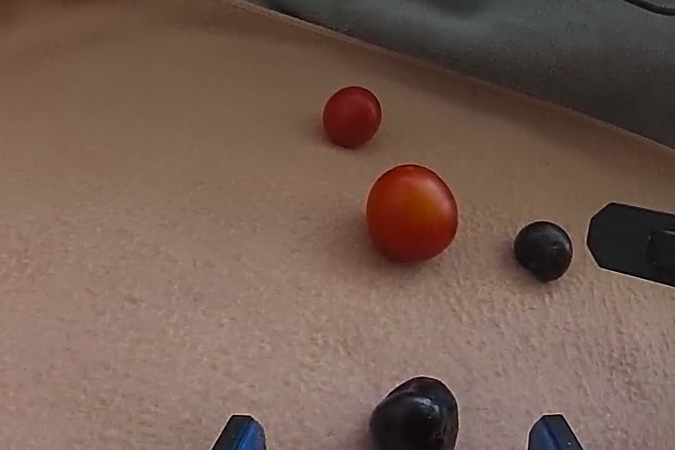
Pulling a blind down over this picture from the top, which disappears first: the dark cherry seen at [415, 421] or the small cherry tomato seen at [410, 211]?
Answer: The small cherry tomato.
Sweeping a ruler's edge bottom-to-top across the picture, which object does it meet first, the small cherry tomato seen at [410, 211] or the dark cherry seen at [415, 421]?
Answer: The dark cherry.
